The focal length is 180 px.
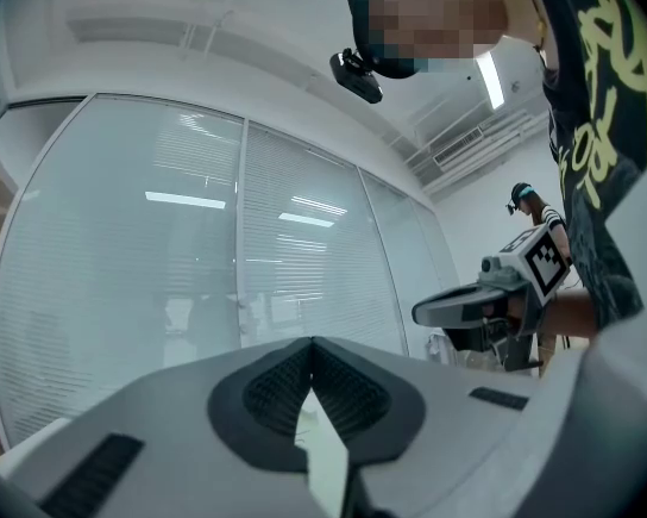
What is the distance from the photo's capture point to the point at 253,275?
654mm

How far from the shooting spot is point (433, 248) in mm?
1957

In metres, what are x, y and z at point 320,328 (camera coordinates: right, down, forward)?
(-0.011, 0.303, 0.760)

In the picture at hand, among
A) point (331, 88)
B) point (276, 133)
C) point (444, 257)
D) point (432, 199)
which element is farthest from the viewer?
point (432, 199)

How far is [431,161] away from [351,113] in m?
1.54

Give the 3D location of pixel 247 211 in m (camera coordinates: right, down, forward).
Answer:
(-0.324, -0.205, 0.715)

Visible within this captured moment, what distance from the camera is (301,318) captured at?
0.72m

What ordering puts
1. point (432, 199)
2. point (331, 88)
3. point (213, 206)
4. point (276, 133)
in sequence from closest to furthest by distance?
point (213, 206)
point (276, 133)
point (331, 88)
point (432, 199)

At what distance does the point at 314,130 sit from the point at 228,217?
1085 mm

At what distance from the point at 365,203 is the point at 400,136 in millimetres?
1669

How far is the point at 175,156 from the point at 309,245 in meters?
0.75

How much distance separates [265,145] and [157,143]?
1.871 ft

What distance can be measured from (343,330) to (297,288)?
0.30 m

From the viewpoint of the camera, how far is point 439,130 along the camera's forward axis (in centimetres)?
201.4

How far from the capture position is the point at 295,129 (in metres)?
1.09

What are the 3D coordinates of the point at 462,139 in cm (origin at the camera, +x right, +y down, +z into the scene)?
(192.4, -159.0, 183.1)

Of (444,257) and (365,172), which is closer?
(365,172)

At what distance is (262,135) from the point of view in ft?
2.96

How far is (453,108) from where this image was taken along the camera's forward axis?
1.67 metres

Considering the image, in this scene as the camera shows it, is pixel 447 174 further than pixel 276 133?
Yes

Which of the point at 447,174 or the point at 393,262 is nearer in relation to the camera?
the point at 393,262

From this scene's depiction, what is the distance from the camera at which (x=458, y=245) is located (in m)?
2.37

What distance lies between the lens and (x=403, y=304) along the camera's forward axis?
3.959ft
